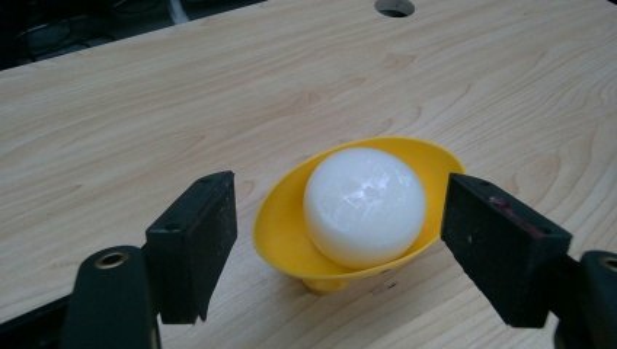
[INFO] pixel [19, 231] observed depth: 22 cm.
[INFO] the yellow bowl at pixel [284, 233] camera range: 18 cm.
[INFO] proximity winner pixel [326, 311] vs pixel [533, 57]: Pixel [326, 311].
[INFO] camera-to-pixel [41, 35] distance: 140 cm.
